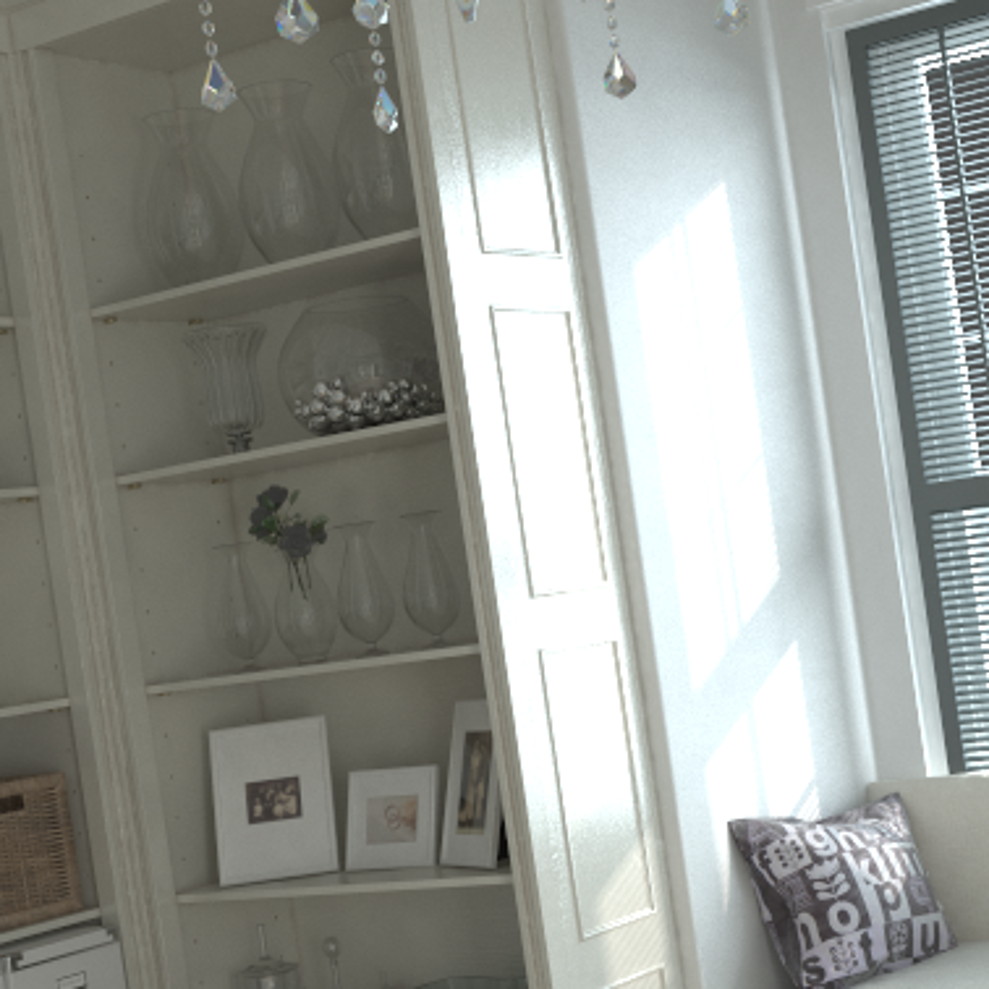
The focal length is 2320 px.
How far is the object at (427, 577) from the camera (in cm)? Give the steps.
Edge pixels: (404, 516), (444, 637)
Real size ≈ 23.8 cm
Size in the image = √((444 − 404)² + (637 − 516)²) = 127 px
Depth = focal length × real size / size in the image = 2320 × 23.8 / 127 = 434.8 cm
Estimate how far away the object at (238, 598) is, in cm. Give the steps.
Edge pixels: (228, 544), (251, 667)
Real size ≈ 24.6 cm
Size in the image = √((251 − 228)² + (667 − 544)²) = 125 px
Depth = focal length × real size / size in the image = 2320 × 24.6 / 125 = 456.6 cm
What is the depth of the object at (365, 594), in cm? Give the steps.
Edge pixels: (369, 523), (369, 651)
Real size ≈ 24.5 cm
Size in the image = 651 − 523 = 128 px
Depth = focal length × real size / size in the image = 2320 × 24.5 / 128 = 444.1 cm
